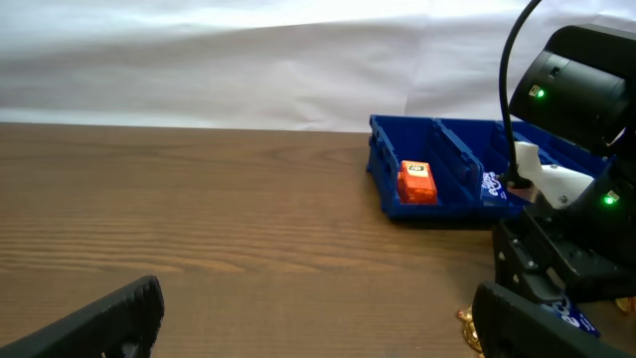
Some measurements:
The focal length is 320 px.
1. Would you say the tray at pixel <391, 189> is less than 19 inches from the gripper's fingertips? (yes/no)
yes
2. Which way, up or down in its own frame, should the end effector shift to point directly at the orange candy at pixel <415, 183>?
down
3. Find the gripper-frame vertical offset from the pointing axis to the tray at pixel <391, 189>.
down by 4.2 inches
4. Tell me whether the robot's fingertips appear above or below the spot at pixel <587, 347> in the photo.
above
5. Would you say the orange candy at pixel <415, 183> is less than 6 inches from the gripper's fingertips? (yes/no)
no
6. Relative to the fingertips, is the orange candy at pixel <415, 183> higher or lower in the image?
higher
